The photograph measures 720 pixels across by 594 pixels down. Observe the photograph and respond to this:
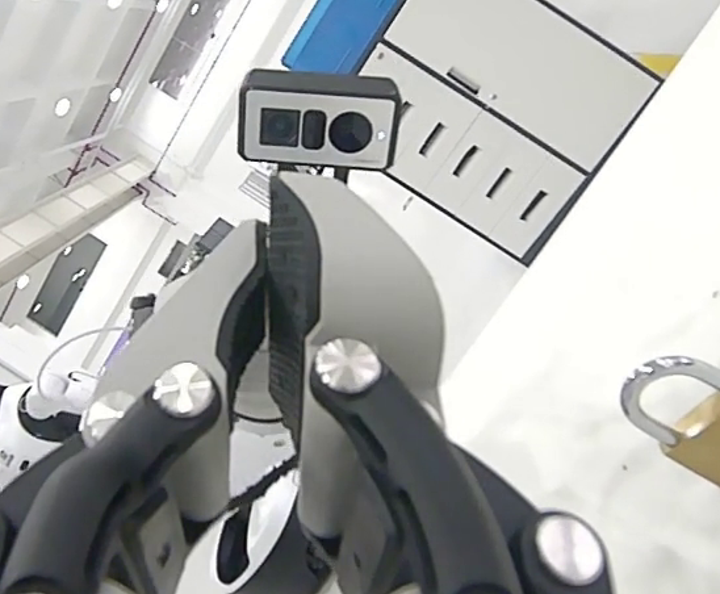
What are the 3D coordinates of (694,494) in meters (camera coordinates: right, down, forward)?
(0.137, 0.079, 0.297)

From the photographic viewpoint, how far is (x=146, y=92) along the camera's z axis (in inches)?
224.87

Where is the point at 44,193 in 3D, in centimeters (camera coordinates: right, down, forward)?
(-299.1, -99.3, 572.1)

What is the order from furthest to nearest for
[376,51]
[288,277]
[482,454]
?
[376,51]
[482,454]
[288,277]

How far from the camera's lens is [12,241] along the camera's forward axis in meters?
5.21

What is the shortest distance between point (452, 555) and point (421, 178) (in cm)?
178.1

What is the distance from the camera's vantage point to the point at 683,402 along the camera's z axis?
328mm

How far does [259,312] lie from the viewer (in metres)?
0.12

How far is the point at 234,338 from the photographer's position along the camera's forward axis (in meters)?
0.10

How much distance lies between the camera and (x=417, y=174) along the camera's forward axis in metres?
1.80

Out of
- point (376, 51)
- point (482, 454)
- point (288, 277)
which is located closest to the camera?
point (288, 277)

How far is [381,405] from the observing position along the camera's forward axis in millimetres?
83

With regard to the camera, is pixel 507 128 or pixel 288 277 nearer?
pixel 288 277

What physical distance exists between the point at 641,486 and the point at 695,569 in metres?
0.05

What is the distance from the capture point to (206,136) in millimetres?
5701

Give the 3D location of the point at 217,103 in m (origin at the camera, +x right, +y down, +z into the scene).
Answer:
(-1.240, -1.814, 5.669)

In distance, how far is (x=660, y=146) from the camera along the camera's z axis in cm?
46.9

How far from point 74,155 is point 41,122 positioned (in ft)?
2.23

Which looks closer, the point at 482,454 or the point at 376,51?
the point at 482,454

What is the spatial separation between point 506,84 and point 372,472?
5.858 feet

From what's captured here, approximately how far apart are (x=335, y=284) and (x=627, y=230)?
39.7cm

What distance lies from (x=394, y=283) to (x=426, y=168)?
174.0 cm
